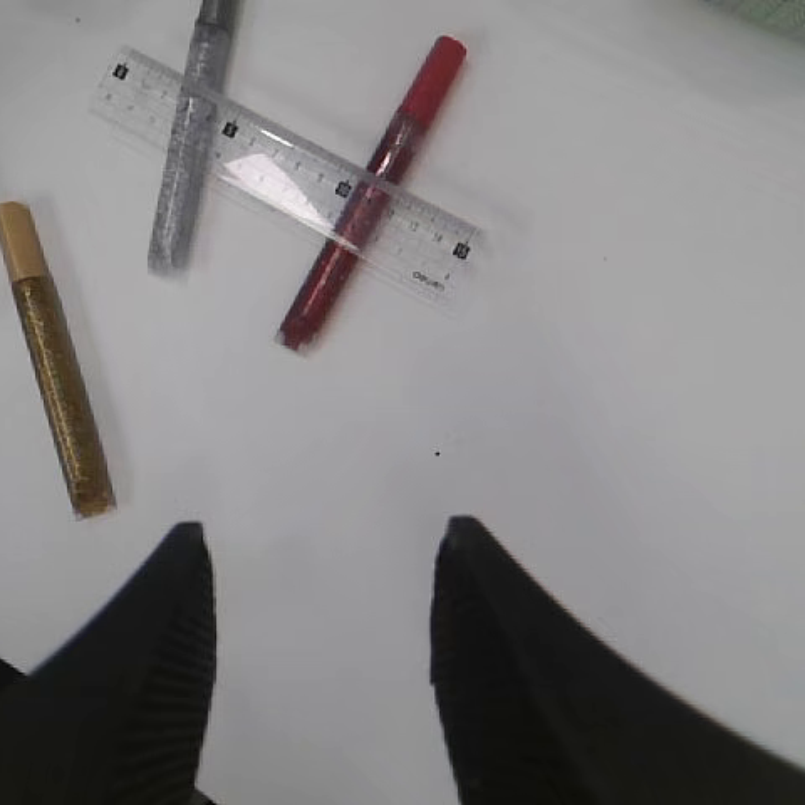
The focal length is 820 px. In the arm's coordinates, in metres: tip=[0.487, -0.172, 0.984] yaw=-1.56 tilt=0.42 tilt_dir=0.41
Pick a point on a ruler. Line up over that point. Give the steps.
Ruler: at (420, 250)
Where the gripper would land: (395, 415)
Error right in the picture ≈ 0.009 m
Error up in the picture ≈ 0.062 m
Picture right, in the arm's axes = (cos(yaw), sin(yaw)) = (cos(-1.56), sin(-1.56)) = (0.011, -1.000)
Picture up, in the arm's axes = (-sin(yaw), cos(yaw)) = (1.000, 0.011)
Move = error right × picture right + error up × picture up = 0.009 × (0.011, -1.000) + 0.062 × (1.000, 0.011) = (0.062, -0.008) m
Target = tip + move = (0.487, -0.172) + (0.062, -0.008) = (0.549, -0.180) m
Distance to move = √(0.062² + (-0.008)²) = 0.063 m
Lined up before the move (within 0.02 m)? 0.063 ≥ 0.02, so no
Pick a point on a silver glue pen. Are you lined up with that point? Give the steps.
Silver glue pen: at (212, 41)
Where the gripper would land: (395, 415)
Error right in the picture ≈ -0.071 m
Error up in the picture ≈ 0.144 m
Picture right, in the arm's axes = (cos(yaw), sin(yaw)) = (cos(-1.56), sin(-1.56)) = (0.011, -1.000)
Picture up, in the arm's axes = (-sin(yaw), cos(yaw)) = (1.000, 0.011)
Move = error right × picture right + error up × picture up = -0.071 × (0.011, -1.000) + 0.144 × (1.000, 0.011) = (0.143, 0.073) m
Target = tip + move = (0.487, -0.172) + (0.143, 0.073) = (0.630, -0.099) m
Distance to move = √(0.143² + 0.073²) = 0.161 m
Lined up (within 0.02 m)? 0.161 ≥ 0.02, so no
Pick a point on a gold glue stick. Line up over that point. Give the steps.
Gold glue stick: at (41, 311)
Where the gripper would land: (395, 415)
Error right in the picture ≈ -0.141 m
Error up in the picture ≈ 0.040 m
Picture right, in the arm's axes = (cos(yaw), sin(yaw)) = (cos(-1.56), sin(-1.56)) = (0.011, -1.000)
Picture up, in the arm's axes = (-sin(yaw), cos(yaw)) = (1.000, 0.011)
Move = error right × picture right + error up × picture up = -0.141 × (0.011, -1.000) + 0.040 × (1.000, 0.011) = (0.038, 0.141) m
Target = tip + move = (0.487, -0.172) + (0.038, 0.141) = (0.525, -0.031) m
Distance to move = √(0.038² + 0.141²) = 0.146 m
Lined up before the move (within 0.02 m)? 0.146 ≥ 0.02, so no
